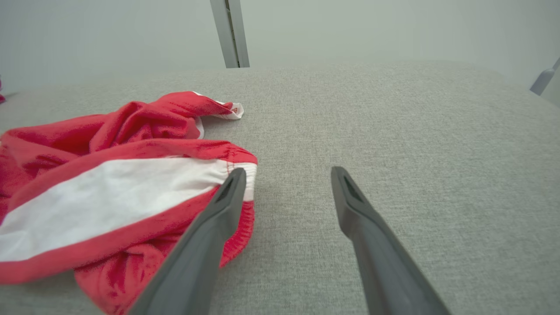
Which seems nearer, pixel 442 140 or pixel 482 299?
pixel 482 299

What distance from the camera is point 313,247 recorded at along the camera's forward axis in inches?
5.54

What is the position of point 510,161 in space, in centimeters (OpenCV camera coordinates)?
(20.6, 0.4, 18.3)

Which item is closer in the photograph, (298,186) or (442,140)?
(298,186)

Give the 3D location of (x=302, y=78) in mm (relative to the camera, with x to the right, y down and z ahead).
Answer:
(33, -114, 315)

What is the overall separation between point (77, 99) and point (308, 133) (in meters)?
0.355

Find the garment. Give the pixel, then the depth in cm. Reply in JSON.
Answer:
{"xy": [109, 183], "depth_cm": 11.4}

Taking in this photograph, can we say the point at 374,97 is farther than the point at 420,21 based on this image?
No

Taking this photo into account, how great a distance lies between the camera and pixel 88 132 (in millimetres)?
171

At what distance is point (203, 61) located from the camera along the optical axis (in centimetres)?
66.8

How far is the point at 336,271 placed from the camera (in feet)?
0.429

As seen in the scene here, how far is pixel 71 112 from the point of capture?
280 mm

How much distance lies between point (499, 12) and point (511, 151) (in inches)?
25.13

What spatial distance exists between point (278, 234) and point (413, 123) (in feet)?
0.605

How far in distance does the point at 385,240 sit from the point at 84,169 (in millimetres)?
156

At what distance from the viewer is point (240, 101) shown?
0.886 feet

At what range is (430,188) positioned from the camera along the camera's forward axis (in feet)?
0.544

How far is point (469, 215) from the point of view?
14.9 cm
